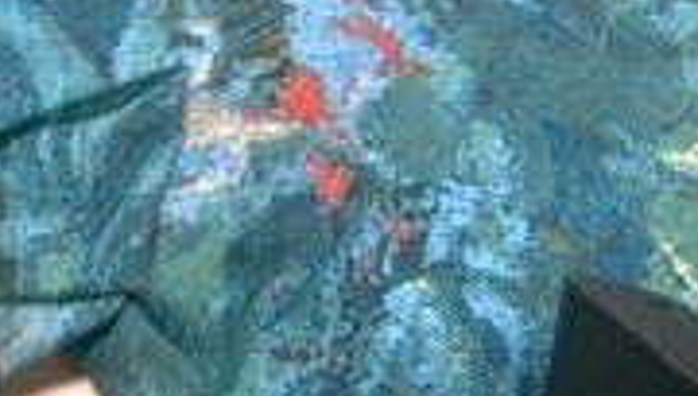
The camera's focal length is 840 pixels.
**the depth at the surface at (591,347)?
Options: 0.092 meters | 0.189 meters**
0.092 meters

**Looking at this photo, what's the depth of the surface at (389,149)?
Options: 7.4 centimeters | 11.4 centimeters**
11.4 centimeters

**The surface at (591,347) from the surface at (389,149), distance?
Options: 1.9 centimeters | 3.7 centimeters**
3.7 centimeters

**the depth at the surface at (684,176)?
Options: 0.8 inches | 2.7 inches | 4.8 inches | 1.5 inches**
4.8 inches

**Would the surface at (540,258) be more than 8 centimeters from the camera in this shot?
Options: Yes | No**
Yes

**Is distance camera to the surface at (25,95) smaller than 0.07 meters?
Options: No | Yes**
No

